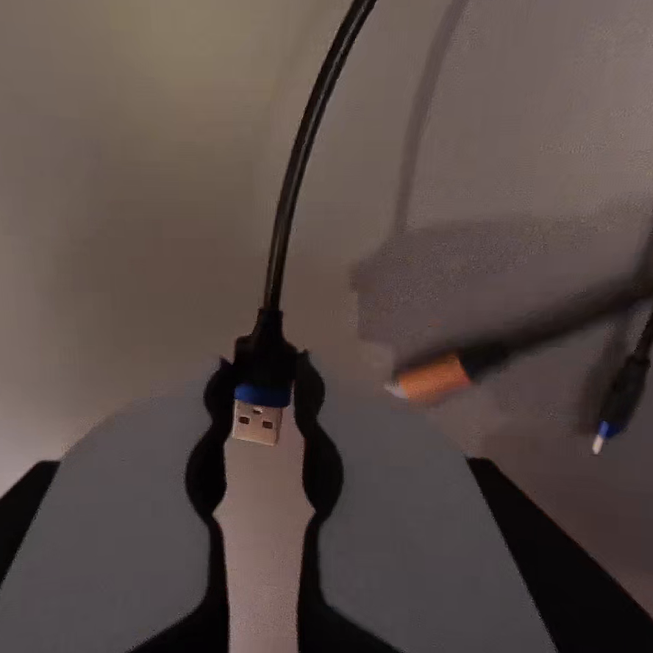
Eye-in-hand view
[request] Is the camera more than 9 inches away from the spot at column 107, row 124?
[reply] no
[request] Order the spot at column 120, row 459 and the spot at column 112, row 405 by distance to the camera: which is closest? Answer in a sentence.
[reply] When the spot at column 120, row 459 and the spot at column 112, row 405 are compared by distance to the camera, the closer is the spot at column 120, row 459.
[request] Which one is more distant from the lens: the spot at column 536, row 236 or the spot at column 69, row 602? Answer in a sentence.
[reply] Of the spot at column 536, row 236 and the spot at column 69, row 602, the one with the larger depth is the spot at column 536, row 236.
[request] Roughly how far is the spot at column 112, row 405 from the spot at column 530, row 510 in the actual scene? No need to be exact. Answer in a sentence.
[reply] The spot at column 112, row 405 and the spot at column 530, row 510 sit about 7 inches from each other.
[request] please estimate depth for the spot at column 610, row 323
No need to be exact. Answer in a sentence.
[reply] The photo places the spot at column 610, row 323 at a depth of 7 inches.
[request] Measure the straight-line distance from the spot at column 536, row 236 to the spot at column 107, row 124. No need to be exact. Answer in a sentence.
[reply] A string stretched from the spot at column 536, row 236 to the spot at column 107, row 124 would measure 5 inches.
[request] Is the camera more than 2.1 inches away from the spot at column 530, row 510?
[reply] yes
